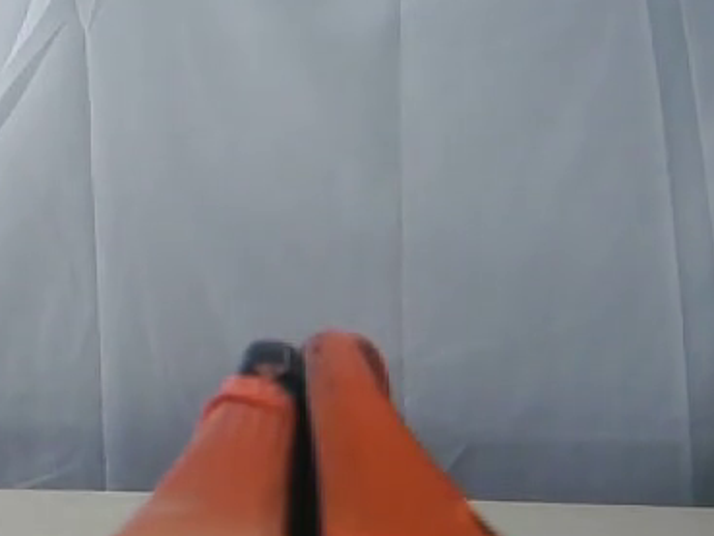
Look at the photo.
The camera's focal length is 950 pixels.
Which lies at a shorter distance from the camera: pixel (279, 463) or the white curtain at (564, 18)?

Pixel (279, 463).

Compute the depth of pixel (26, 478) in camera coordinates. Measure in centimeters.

81.4 cm.

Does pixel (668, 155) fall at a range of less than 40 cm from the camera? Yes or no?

No.

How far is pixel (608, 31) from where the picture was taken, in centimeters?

72.3 cm.

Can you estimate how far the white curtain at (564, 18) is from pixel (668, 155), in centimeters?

13.3 cm.

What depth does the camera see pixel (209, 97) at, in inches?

29.0 in.

